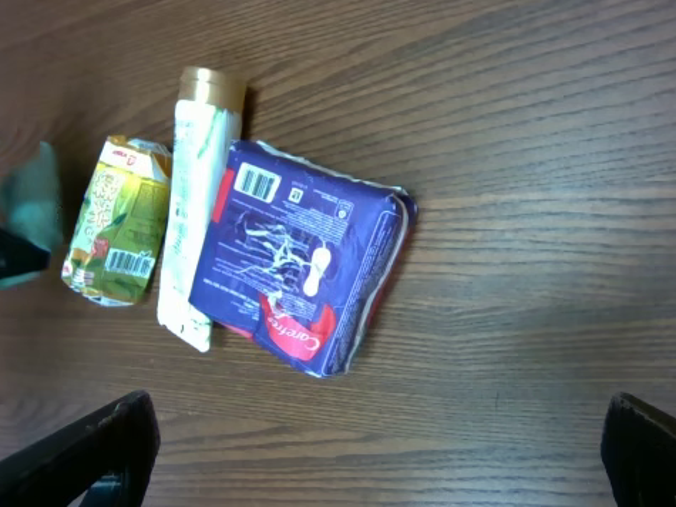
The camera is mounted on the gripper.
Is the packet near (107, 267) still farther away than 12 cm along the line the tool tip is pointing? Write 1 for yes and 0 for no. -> 1
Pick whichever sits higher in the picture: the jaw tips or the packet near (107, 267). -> the packet near (107, 267)
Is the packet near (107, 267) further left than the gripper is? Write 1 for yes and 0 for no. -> 1
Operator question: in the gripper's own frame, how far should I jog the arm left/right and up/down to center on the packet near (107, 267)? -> left: 21.8 cm, down: 9.5 cm
